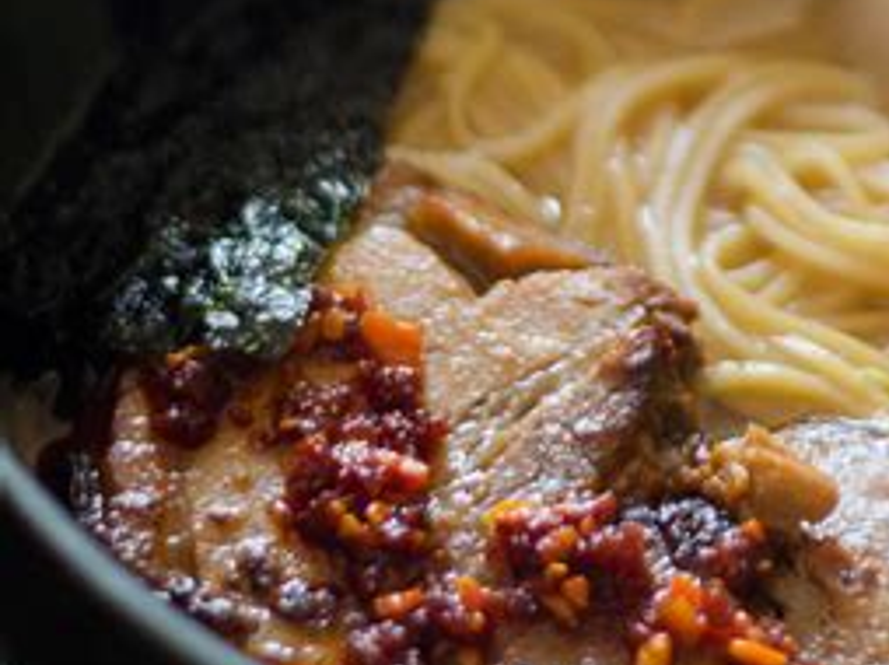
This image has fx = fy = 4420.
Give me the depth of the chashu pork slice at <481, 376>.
about 48.5cm

